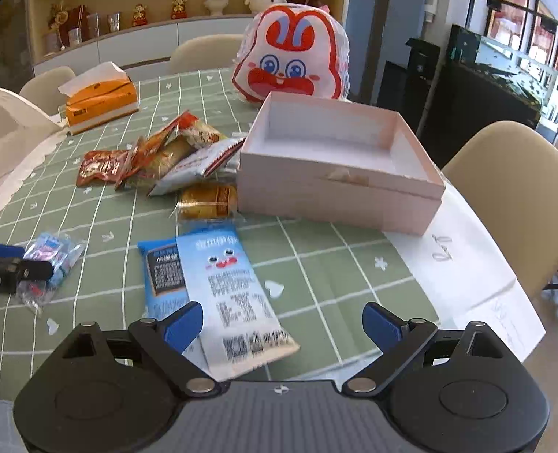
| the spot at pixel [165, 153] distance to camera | 12.0 in |
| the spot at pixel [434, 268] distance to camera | 9.2 in |
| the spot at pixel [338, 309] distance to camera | 7.8 in |
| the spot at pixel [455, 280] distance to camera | 8.8 in |
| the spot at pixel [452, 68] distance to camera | 61.3 in |
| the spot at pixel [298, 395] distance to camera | 2.0 in |
